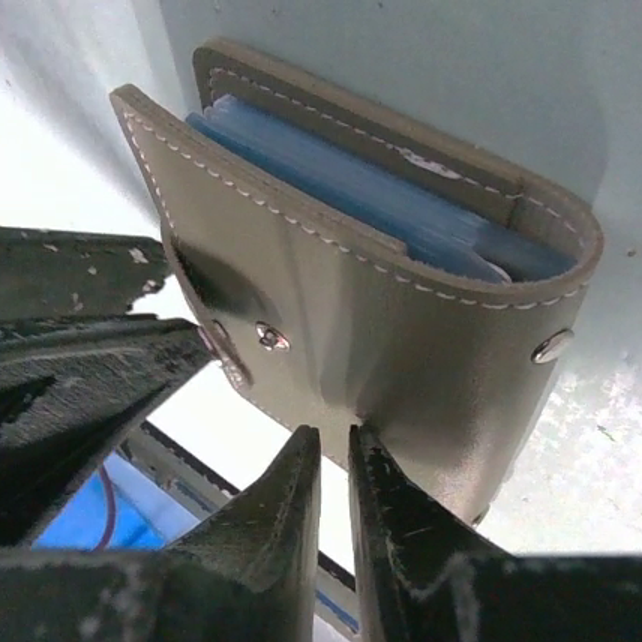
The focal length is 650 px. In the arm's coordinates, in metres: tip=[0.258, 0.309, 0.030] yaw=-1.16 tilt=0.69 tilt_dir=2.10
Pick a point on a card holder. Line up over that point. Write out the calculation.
Card holder: pixel (360, 338)
Spot straight below the gripper: (379, 388)
Error right in the image ≈ 0.010 m (measured parallel to the ground, though from here the point appears left of the landing spot)
Error up in the image ≈ 0.050 m
Image right, in the arm's axes = (cos(yaw), sin(yaw)) = (cos(-1.16), sin(-1.16)) = (0.399, -0.917)
Image up, in the arm's axes = (-sin(yaw), cos(yaw)) = (0.917, 0.399)
Move = error right · image right + error up · image up = 0.010 · (0.399, -0.917) + 0.050 · (0.917, 0.399) = (0.050, 0.011) m
New position = tip + move = (0.258, 0.309) + (0.050, 0.011) = (0.308, 0.320) m
Length of the move = √(0.050² + 0.011²) = 0.051 m
Already lined up (within 0.02 m)? 0.051 ≥ 0.02, so no
